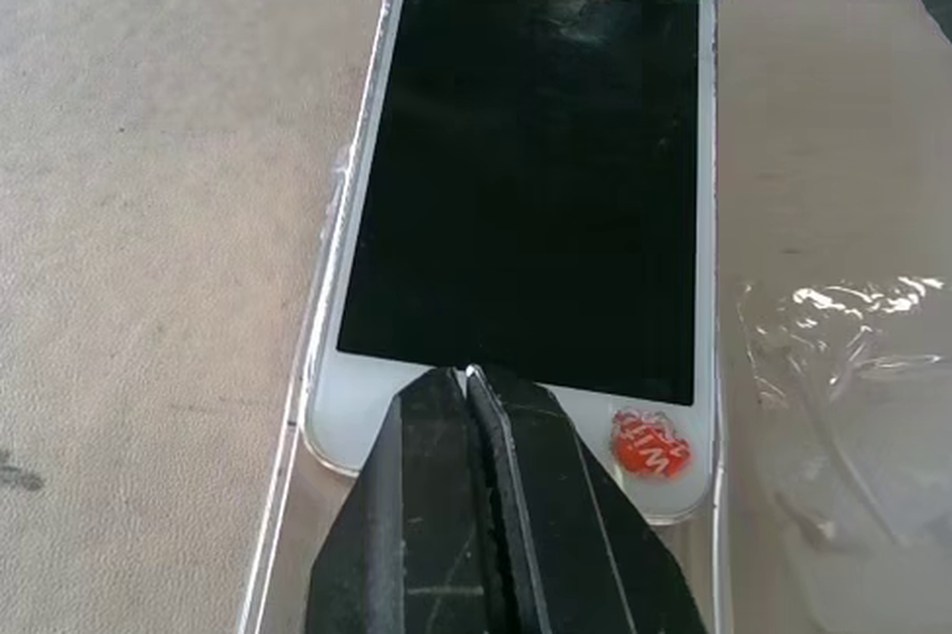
To grasp the small red sticker seen at (650, 445), the gripper must open about 0.011 m.
